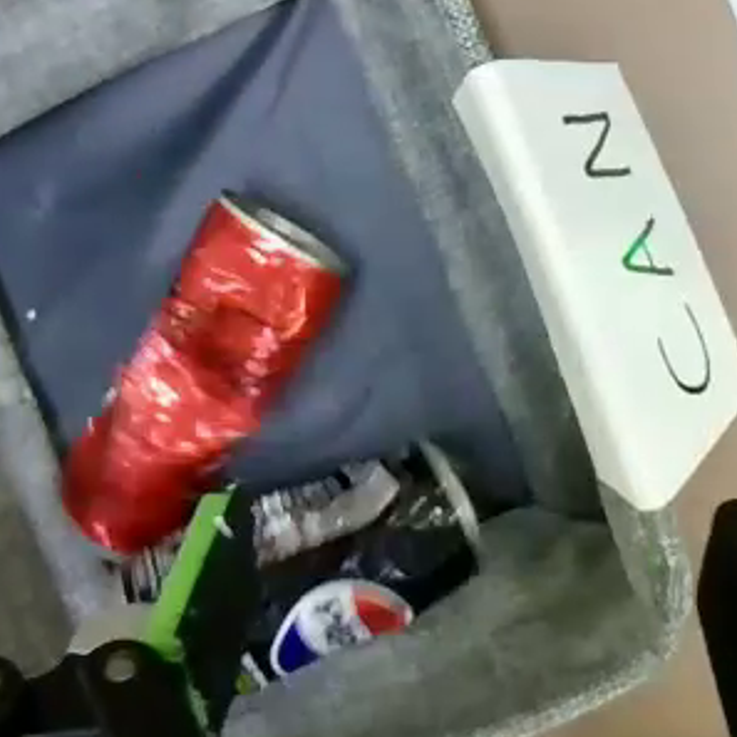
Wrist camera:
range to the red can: 267 mm
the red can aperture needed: 46 mm
